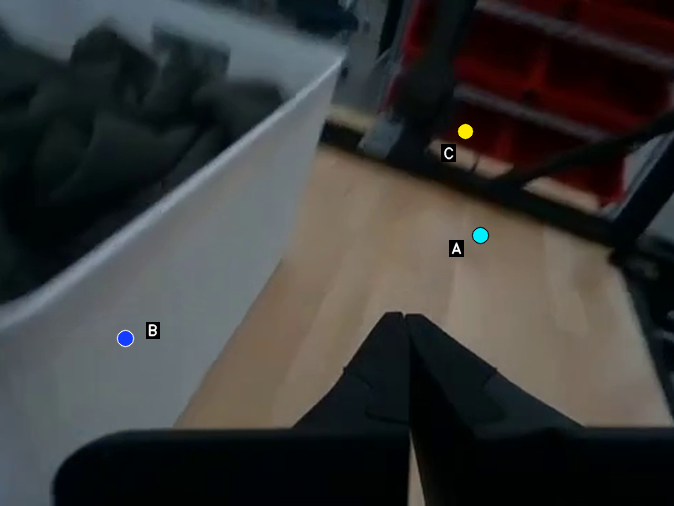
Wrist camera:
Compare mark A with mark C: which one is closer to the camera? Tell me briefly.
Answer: Looks like mark A.
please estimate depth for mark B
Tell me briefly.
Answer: Roughly 202 millimetres.
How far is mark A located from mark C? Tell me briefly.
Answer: It's about 1466 millimetres.
